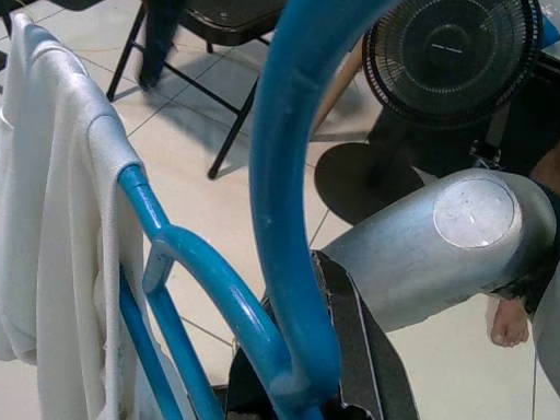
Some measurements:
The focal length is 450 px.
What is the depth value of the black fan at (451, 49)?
86.6 cm, roughly.
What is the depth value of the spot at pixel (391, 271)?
30.7 cm, roughly.
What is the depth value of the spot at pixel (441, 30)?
85.4 cm, roughly.
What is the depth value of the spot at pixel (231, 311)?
7.2 cm, roughly.
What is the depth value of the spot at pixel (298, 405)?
6.3 cm, roughly.
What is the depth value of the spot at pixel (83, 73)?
17.5 cm, roughly.
